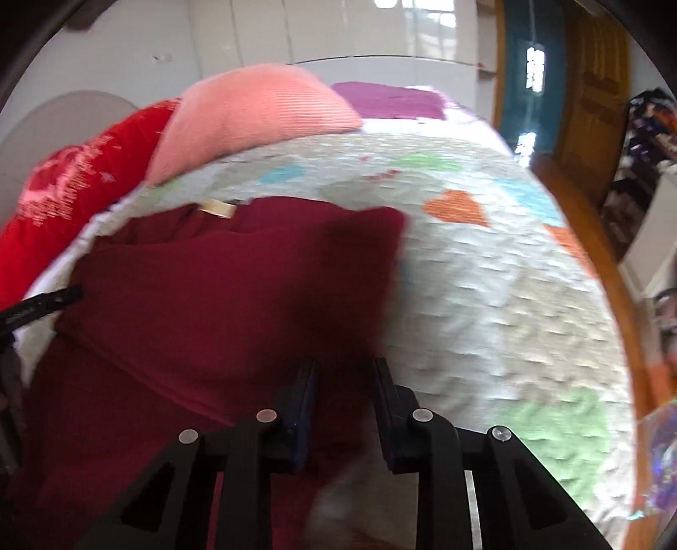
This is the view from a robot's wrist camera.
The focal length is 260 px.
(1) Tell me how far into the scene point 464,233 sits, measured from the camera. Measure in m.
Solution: It's about 0.193 m away.
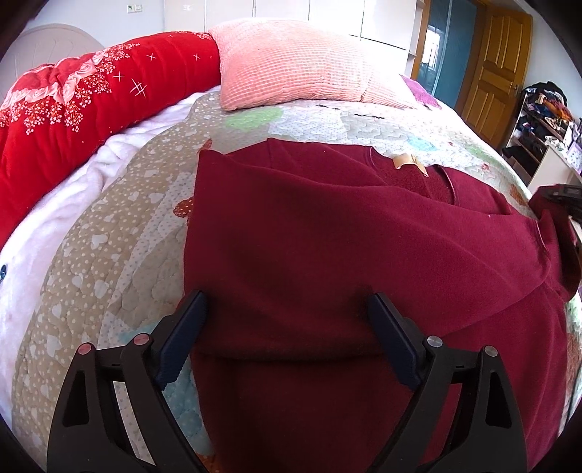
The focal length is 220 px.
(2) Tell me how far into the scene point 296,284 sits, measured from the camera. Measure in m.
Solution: It's about 0.115 m away.
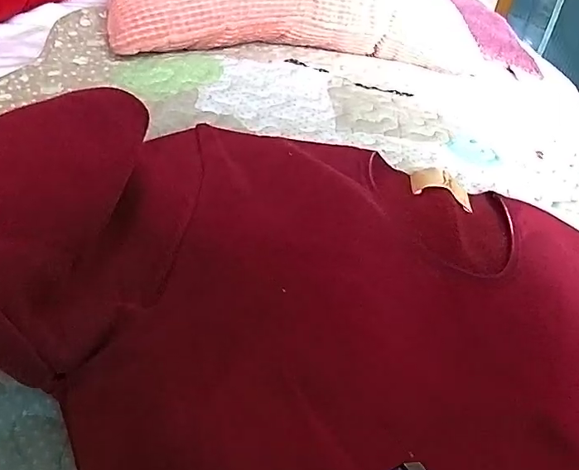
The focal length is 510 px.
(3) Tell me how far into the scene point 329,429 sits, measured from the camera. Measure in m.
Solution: It's about 0.172 m away.
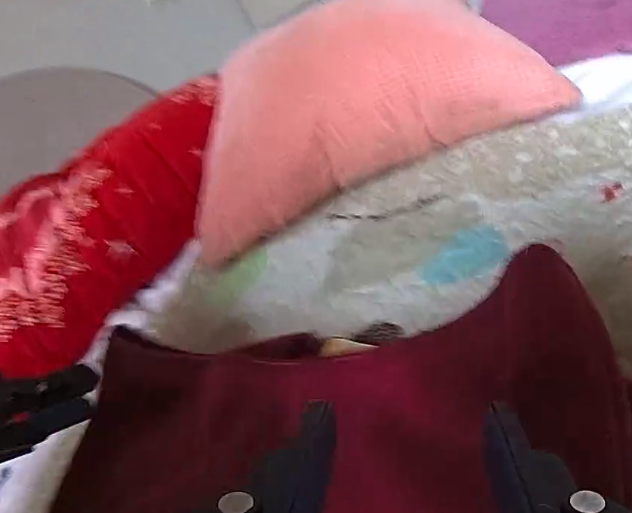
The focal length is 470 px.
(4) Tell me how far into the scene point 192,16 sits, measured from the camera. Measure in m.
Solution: It's about 1.944 m away.
